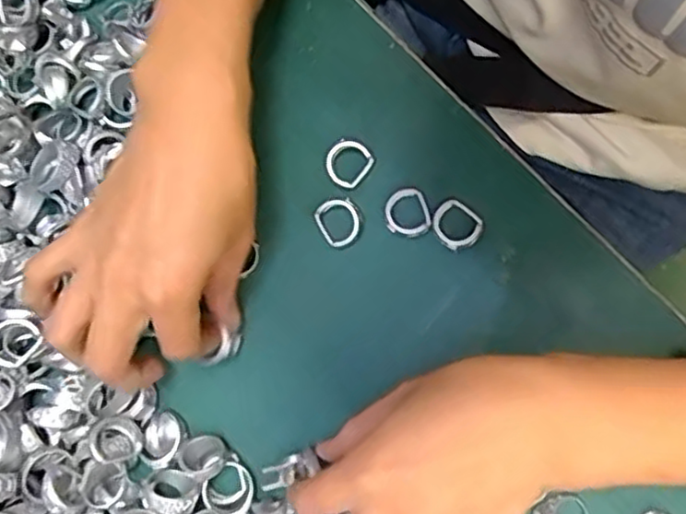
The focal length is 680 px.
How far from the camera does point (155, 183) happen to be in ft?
0.900

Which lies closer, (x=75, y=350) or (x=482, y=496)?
(x=482, y=496)

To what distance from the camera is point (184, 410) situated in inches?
13.92

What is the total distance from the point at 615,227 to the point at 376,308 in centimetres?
18.8

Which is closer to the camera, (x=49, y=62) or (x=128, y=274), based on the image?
(x=128, y=274)

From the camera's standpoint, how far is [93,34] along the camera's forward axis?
1.220ft

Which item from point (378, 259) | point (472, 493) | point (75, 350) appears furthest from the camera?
point (378, 259)

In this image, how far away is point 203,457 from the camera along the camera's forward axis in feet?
1.150

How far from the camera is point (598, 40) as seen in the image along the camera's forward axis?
0.982ft

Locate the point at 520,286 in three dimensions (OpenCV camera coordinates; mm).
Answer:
(89, 14, 333)

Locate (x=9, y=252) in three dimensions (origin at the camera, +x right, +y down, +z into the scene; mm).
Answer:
(-169, -4, 357)

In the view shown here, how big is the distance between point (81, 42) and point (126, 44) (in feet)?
0.085

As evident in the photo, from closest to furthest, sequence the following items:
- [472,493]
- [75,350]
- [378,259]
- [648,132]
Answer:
[472,493]
[75,350]
[378,259]
[648,132]

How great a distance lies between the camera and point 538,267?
0.332 m

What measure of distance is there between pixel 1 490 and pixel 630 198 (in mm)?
378

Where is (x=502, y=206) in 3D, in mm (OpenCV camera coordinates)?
(81, -26, 335)

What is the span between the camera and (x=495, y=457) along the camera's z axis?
10.17 inches

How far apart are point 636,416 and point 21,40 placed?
1.135 ft

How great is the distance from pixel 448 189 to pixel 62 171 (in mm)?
196

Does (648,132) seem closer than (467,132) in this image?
No

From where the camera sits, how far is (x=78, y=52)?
364 mm

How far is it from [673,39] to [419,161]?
0.134m

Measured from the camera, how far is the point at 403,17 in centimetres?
48.3
